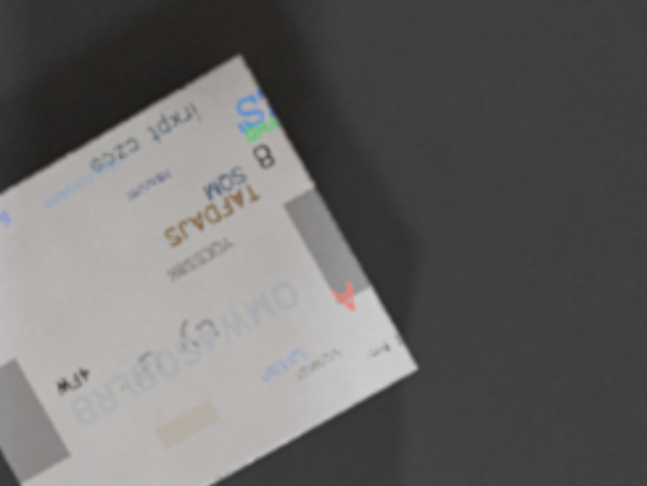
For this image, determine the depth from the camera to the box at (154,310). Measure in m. Judging by eye, the box at (154,310) is 0.244 m from the camera.
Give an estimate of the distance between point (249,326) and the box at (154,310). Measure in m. Going straight from point (249,326) to the box at (154,310) covers 0.024 m.
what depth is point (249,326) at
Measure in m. The camera is separated from point (249,326) by 0.246 m.
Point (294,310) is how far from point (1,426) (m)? Measured point to point, point (1,426) and point (294,310) are 0.079 m apart.
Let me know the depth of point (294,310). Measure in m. Point (294,310) sits 0.247 m from the camera.
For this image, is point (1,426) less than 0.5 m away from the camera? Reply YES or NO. YES
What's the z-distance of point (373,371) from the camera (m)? The distance between the lens and point (373,371) is 0.248 m.
